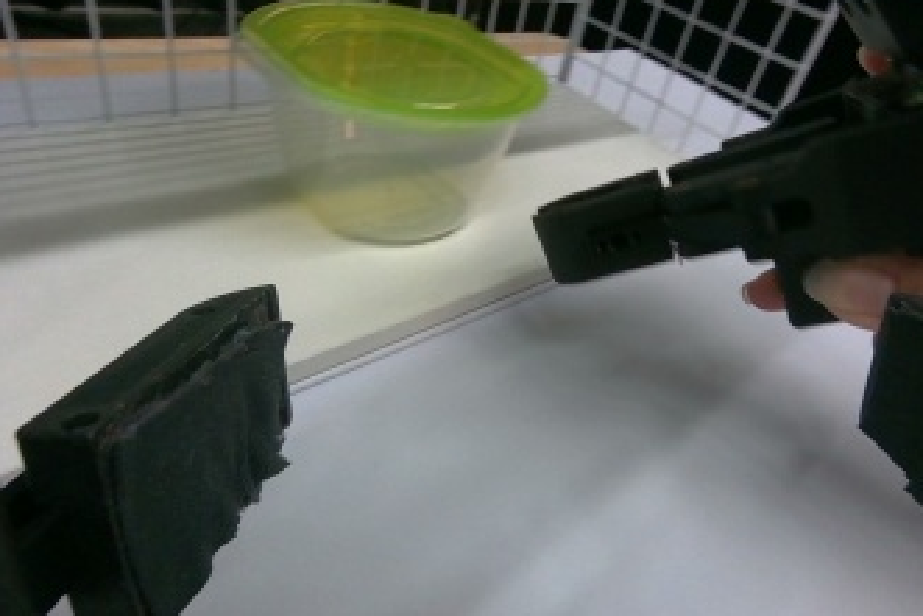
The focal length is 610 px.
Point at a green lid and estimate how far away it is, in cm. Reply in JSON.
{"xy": [394, 62], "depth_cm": 24.7}
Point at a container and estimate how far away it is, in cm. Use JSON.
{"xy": [450, 76], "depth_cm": 24.8}
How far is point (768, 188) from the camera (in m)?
0.139
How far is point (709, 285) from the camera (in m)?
0.298
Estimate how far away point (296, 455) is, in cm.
17.2
